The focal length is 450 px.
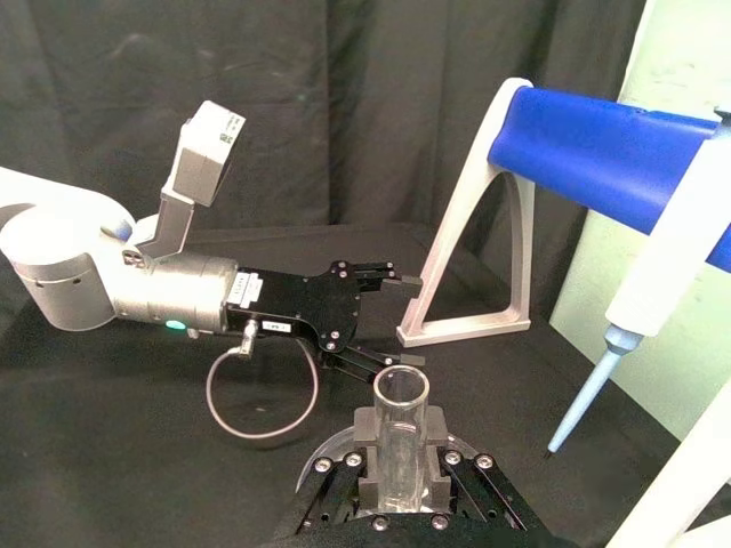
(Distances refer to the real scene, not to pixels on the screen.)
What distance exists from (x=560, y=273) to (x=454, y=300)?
443 mm

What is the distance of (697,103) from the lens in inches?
25.53

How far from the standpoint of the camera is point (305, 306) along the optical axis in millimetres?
335

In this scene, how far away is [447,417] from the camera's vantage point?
0.414 metres

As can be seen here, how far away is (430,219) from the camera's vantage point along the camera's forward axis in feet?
2.768

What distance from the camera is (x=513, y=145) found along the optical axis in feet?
1.272

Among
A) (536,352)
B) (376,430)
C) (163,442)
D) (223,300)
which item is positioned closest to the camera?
(376,430)

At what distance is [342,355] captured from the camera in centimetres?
31.9

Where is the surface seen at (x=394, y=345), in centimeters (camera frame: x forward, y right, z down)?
(49.8, 3.3, 7.8)

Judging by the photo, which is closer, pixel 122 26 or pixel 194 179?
pixel 194 179

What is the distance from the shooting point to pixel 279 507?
0.316m

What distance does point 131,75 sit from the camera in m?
0.620

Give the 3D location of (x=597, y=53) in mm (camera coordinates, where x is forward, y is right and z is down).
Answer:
(724, 379, -361)

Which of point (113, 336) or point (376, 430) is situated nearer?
point (376, 430)

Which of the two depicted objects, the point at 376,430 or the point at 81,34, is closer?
the point at 376,430

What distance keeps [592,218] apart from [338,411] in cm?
68.1

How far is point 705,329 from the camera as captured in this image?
0.665m

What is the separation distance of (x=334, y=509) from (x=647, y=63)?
33.72 inches

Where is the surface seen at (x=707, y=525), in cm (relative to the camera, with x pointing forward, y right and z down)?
(31.5, 24.1, 17.7)

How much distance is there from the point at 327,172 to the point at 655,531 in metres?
0.635

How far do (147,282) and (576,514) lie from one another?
1.172 feet

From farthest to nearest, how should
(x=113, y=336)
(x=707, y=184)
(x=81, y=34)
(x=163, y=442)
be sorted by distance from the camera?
(x=81, y=34)
(x=113, y=336)
(x=163, y=442)
(x=707, y=184)

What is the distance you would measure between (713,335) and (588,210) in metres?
0.303
